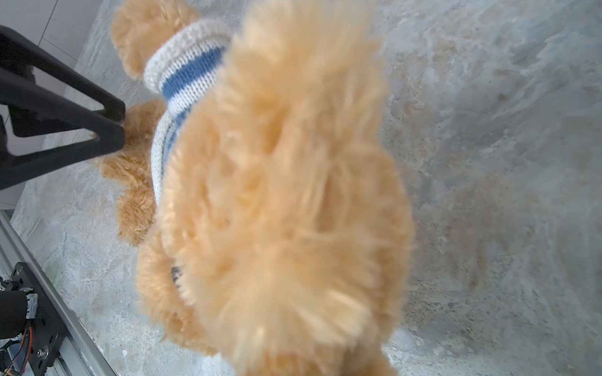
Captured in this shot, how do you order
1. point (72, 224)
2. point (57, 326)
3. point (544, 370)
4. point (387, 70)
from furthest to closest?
point (72, 224)
point (57, 326)
point (387, 70)
point (544, 370)

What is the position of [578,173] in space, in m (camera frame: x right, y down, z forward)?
(0.158, -0.007, 0.162)

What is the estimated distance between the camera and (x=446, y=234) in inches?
6.91

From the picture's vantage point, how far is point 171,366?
22.4 cm

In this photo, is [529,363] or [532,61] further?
[532,61]

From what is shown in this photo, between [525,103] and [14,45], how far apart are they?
0.331 m

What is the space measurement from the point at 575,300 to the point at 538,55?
0.143 m

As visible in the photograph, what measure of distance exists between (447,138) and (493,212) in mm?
56

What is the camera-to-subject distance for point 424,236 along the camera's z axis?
0.590ft

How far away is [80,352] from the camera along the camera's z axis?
0.920 ft

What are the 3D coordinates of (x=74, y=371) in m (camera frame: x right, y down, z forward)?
(-0.289, 0.218, 0.272)

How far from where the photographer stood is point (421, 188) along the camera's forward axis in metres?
0.190

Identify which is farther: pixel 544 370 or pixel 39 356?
pixel 39 356

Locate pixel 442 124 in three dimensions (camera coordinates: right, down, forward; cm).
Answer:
(10.1, -4.1, 19.8)

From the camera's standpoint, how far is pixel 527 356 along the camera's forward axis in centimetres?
14.3

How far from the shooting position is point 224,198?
2.22 inches

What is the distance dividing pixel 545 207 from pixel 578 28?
10.8 cm

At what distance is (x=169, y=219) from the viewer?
66 millimetres

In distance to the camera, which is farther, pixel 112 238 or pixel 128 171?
pixel 112 238

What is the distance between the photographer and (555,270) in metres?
0.151

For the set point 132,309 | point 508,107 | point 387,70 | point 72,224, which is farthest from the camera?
point 72,224

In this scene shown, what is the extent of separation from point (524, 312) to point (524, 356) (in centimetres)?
2.3

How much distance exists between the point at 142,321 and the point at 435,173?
0.316 m
